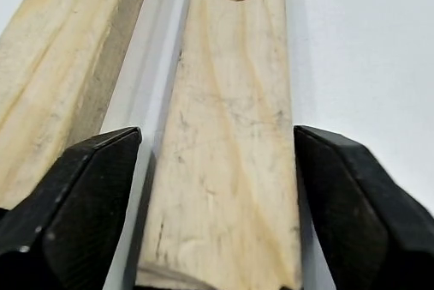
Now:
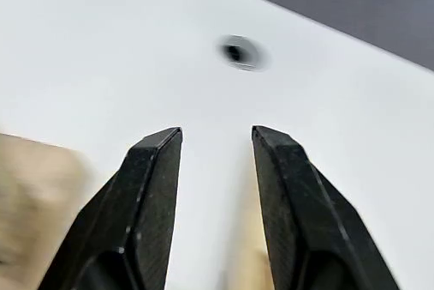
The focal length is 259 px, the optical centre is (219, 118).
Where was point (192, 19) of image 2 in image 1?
out of view
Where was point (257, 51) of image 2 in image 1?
out of view
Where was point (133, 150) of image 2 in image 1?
on the gripper
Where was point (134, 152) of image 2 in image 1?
on the gripper
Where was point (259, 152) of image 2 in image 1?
on the gripper
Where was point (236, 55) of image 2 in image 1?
out of view
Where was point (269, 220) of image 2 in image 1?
on the gripper
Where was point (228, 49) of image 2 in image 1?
out of view
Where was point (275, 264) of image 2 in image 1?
on the gripper
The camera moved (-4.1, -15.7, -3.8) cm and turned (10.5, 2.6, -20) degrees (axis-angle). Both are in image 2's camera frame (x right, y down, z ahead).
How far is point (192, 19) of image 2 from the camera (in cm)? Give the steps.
Same point in image 1: out of view, so can't triangulate
Depth ≈ 31.8 cm
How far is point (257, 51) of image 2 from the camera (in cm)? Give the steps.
Same point in image 1: out of view, so can't triangulate
Depth ≈ 30.9 cm
